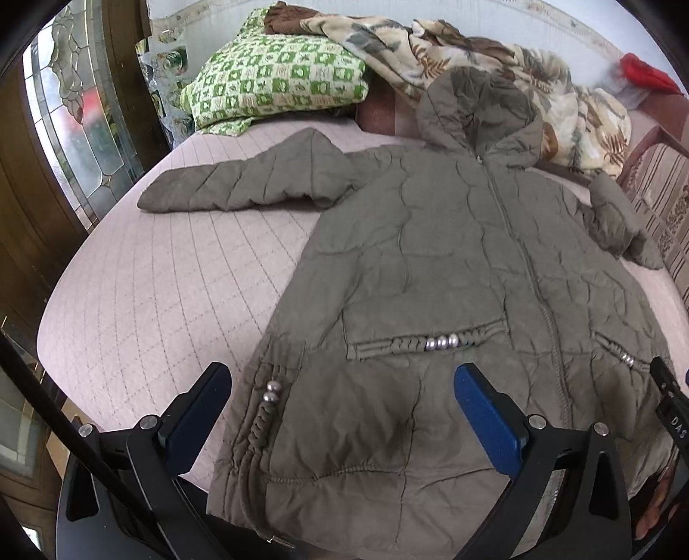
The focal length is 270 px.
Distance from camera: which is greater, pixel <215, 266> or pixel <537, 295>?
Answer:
pixel <215, 266>
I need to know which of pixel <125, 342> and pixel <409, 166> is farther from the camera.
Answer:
pixel <409, 166>
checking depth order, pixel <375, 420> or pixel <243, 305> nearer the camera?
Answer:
pixel <375, 420>
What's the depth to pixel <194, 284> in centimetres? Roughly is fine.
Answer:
27 centimetres
